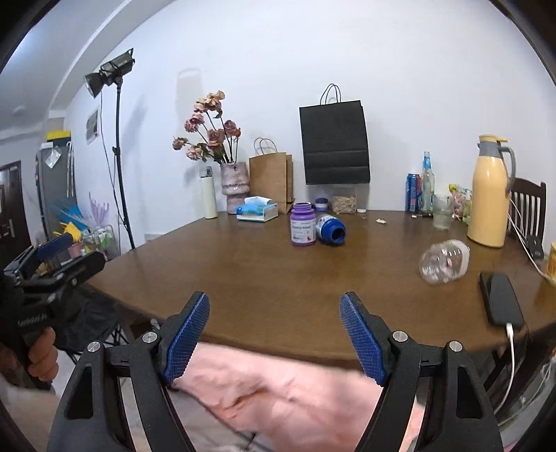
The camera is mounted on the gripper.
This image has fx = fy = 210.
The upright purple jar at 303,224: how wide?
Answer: About 6 cm.
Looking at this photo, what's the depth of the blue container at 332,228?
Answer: About 47 cm.
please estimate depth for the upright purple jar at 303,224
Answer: About 50 cm.
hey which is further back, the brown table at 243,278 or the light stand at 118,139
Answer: The light stand.
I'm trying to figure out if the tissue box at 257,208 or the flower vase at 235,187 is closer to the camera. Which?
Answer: The tissue box.
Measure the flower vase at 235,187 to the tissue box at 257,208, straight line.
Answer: About 22 cm.
